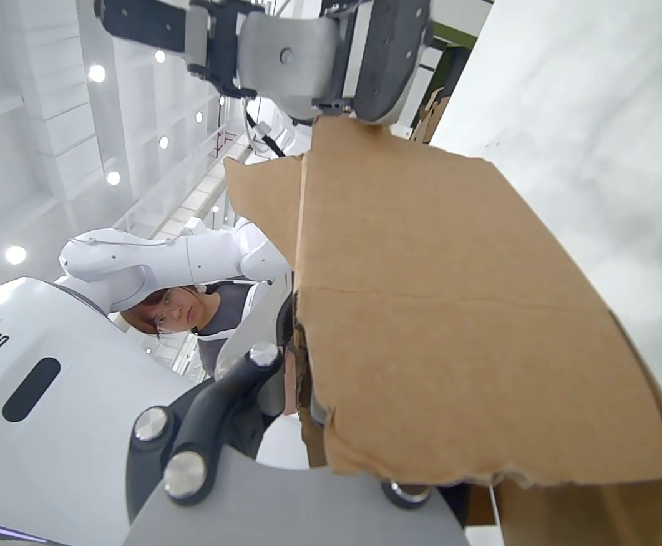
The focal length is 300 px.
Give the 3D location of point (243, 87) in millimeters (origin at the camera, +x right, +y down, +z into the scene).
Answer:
(-51, -108, 163)

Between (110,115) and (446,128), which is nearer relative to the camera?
(446,128)

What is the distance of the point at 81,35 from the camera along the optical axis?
3.069 metres

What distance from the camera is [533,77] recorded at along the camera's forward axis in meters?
0.299

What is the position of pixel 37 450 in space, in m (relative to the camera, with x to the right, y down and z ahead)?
(-0.286, 0.175, 0.254)

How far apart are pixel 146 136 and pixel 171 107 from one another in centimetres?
71.3

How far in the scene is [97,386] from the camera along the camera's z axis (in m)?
0.313

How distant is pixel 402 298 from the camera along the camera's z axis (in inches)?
2.80

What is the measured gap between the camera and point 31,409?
0.262 metres

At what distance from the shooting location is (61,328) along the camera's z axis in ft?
1.038

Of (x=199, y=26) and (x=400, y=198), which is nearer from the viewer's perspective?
(x=400, y=198)

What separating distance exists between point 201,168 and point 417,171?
21.358ft

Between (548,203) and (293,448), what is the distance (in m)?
0.401

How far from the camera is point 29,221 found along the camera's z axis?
3.198m

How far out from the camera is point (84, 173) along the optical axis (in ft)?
11.994

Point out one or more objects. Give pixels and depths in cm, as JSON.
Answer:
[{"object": "carton", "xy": [449, 327], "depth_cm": 6.7}]

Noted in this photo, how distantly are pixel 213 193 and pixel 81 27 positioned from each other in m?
2.930

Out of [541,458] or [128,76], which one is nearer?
[541,458]
